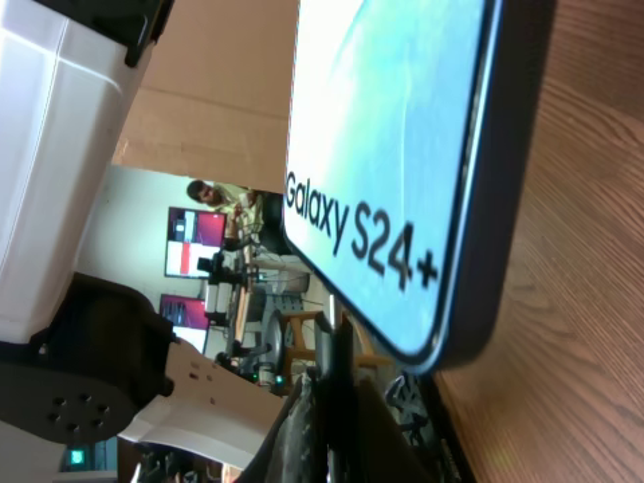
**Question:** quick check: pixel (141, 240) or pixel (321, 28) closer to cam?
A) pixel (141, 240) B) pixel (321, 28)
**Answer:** B) pixel (321, 28)

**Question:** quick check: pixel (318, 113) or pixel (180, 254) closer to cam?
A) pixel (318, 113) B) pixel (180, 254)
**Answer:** A) pixel (318, 113)

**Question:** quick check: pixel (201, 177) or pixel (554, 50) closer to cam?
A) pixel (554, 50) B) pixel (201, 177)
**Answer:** A) pixel (554, 50)

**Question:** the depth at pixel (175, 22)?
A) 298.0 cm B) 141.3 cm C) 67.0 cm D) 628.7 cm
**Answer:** C) 67.0 cm

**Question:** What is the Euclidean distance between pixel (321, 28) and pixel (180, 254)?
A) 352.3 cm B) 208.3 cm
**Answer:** A) 352.3 cm

